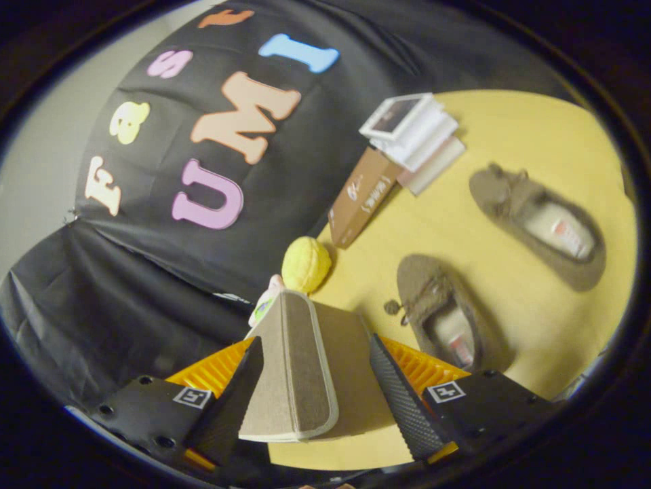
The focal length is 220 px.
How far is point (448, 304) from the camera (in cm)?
19.7
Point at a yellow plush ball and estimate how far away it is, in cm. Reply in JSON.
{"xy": [304, 262], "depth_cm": 56.6}
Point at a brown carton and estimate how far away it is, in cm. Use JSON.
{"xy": [368, 185], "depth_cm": 48.8}
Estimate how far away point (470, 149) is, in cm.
32.6
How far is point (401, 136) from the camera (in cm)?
37.9
